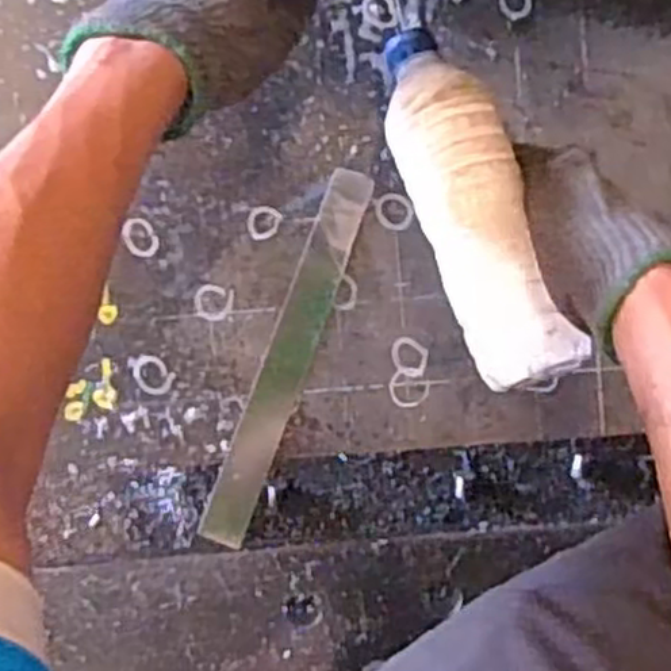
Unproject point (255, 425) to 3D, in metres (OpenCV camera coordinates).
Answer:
(-0.058, 0.065, 0.678)

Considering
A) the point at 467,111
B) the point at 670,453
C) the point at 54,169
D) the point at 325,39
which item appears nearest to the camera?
the point at 54,169

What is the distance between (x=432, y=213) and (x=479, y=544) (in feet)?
0.857

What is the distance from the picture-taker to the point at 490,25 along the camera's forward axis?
0.670 meters

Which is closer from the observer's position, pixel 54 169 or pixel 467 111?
pixel 54 169

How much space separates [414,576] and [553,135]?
12.85 inches

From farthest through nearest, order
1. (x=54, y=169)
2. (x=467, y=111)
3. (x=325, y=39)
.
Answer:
(x=325, y=39) > (x=467, y=111) > (x=54, y=169)

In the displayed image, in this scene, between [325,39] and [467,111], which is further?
[325,39]

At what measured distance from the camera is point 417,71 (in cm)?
58.0

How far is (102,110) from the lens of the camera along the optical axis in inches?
16.18

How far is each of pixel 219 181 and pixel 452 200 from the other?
193 mm

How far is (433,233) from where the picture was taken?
1.837 feet

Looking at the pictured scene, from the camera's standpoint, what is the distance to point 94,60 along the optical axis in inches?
17.24

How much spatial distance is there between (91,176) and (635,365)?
26.7cm

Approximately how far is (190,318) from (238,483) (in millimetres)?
123

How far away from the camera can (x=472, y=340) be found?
1.814 ft

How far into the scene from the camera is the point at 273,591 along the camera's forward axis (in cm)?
67.7

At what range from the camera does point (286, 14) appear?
503mm

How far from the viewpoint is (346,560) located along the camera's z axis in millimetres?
677

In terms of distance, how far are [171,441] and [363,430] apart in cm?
13.9

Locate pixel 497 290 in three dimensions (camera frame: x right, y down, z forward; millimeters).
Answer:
(90, -25, 540)

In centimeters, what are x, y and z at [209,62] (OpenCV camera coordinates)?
(-6.1, -13.1, 45.9)
